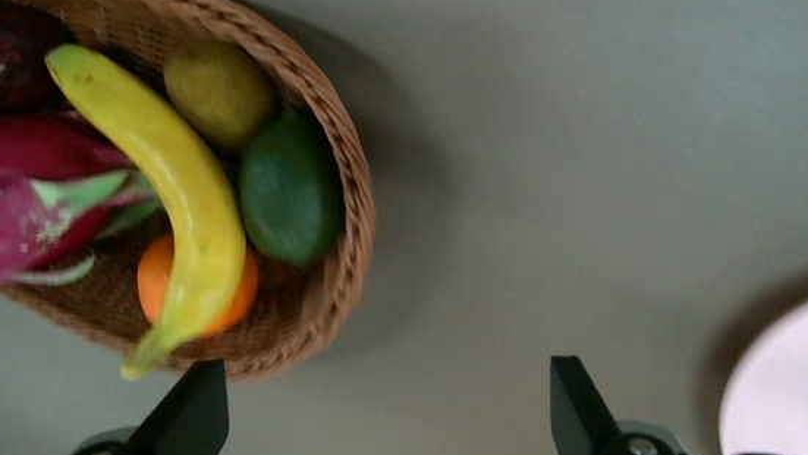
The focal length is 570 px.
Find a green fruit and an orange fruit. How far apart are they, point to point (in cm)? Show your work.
Green fruit: pixel (291, 181), depth ≈ 30.8 cm
Orange fruit: pixel (153, 276), depth ≈ 33.8 cm
Offset in the image plane ≈ 10.7 cm
Depth offset = 33.8 - 30.8 = 3.0 cm
Total distance = √(offset in the image plane² + depth offset²) = √(10.7² + 3.0²) = 11.1 cm
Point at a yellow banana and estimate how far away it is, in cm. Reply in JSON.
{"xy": [126, 112], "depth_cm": 31.4}
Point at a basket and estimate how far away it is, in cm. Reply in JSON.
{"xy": [115, 2], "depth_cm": 35.7}
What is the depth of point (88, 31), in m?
0.386
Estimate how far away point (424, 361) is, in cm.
40.4
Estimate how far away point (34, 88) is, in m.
0.339
